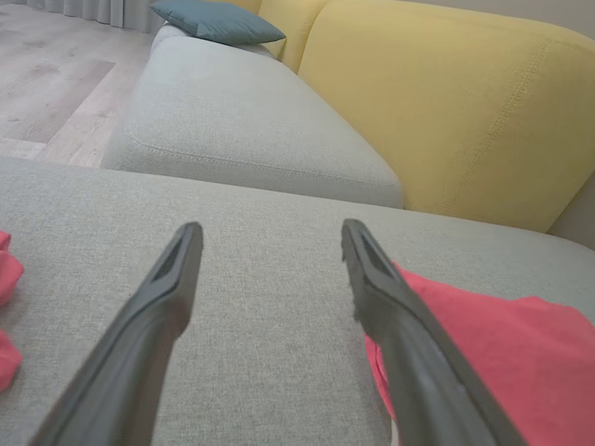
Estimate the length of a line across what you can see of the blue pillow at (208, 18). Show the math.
Real size ≈ 65.1 cm
Edges: (151, 5), (285, 37)
Apparent size = √((285 − 151)² + (37 − 5)²) = 138 px
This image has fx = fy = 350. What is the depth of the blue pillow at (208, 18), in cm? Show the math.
Depth = focal length × real size / apparent size = 350 × 65.1 / 138 = 165.1 cm
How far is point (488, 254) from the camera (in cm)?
42.4
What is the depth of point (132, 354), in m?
0.065
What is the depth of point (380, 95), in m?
0.904
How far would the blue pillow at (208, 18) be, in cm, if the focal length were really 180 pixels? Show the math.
Depth = focal length × real size / apparent size = 180 × 65.1 / 138 = 84.9 cm
